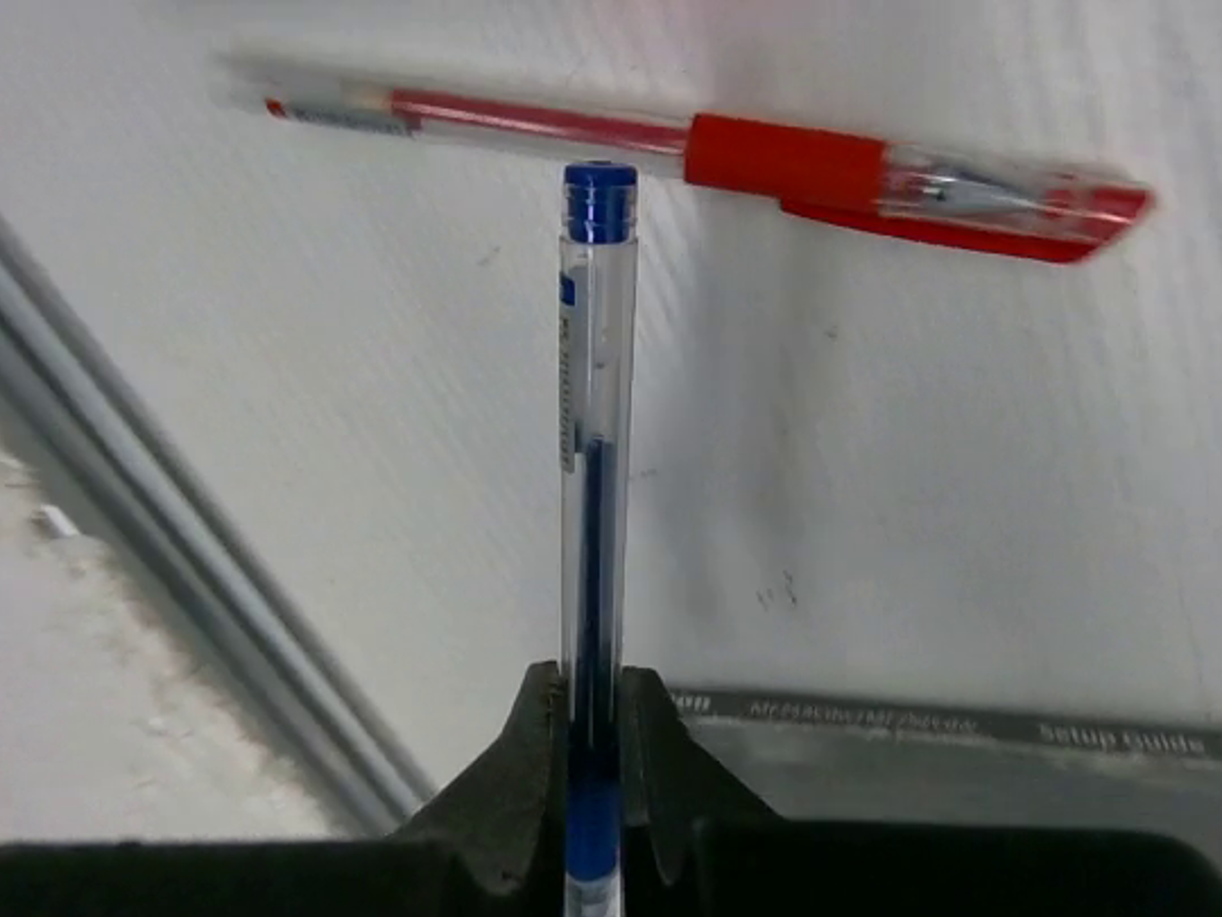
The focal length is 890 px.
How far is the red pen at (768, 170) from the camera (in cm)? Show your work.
Real size ≈ 14.1 cm
Edge pixels: (254, 94), (1129, 224)
Apparent size = sqrt((1129 - 254)^2 + (224 - 94)^2) = 885 px
Distance = focal length * real size / apparent size = 890 * 14.1 / 885 = 14.2 cm
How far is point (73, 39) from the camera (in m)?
0.154
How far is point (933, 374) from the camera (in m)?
0.148
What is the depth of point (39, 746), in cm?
27.4
